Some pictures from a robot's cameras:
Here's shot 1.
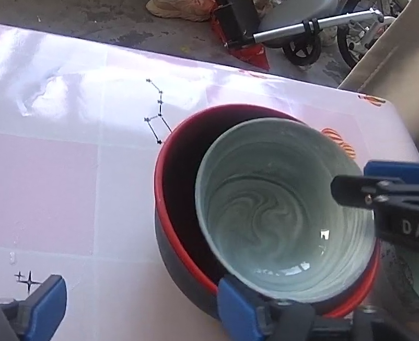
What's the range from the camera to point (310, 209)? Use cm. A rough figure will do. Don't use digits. Twenty-seven centimetres.
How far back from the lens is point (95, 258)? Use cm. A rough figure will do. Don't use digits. Twenty-five centimetres.
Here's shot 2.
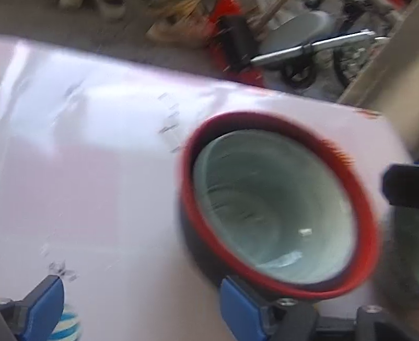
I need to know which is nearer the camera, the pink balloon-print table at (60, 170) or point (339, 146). The pink balloon-print table at (60, 170).
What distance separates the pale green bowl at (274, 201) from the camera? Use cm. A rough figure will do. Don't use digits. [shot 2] Thirty-one centimetres.
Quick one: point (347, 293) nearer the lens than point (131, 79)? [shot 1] Yes.
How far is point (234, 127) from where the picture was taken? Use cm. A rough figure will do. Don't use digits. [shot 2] Twenty-nine centimetres.
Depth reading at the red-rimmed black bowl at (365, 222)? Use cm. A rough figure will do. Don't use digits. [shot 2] Twenty-eight centimetres.
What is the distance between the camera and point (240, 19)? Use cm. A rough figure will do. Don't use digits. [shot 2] One hundred two centimetres.
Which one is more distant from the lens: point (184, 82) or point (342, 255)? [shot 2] Point (184, 82).
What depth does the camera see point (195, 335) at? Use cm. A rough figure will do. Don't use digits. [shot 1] Twenty-four centimetres.
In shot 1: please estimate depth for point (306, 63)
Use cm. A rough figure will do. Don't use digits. One hundred thirty-six centimetres.
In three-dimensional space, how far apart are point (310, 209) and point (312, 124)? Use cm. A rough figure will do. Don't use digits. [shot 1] Seventeen centimetres.
